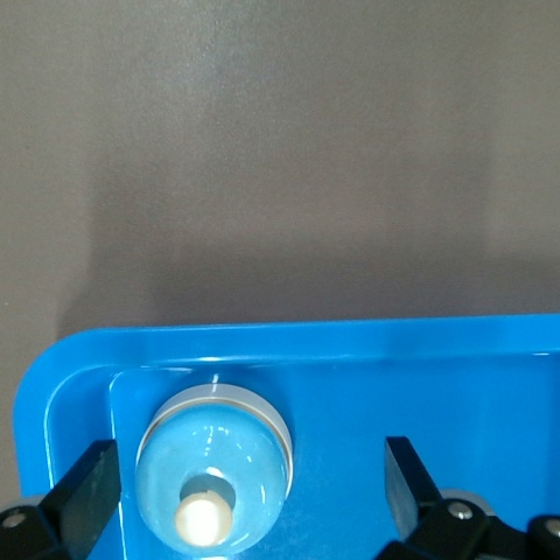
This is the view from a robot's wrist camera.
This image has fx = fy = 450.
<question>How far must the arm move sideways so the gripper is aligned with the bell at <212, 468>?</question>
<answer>Left 0.5 inches</answer>
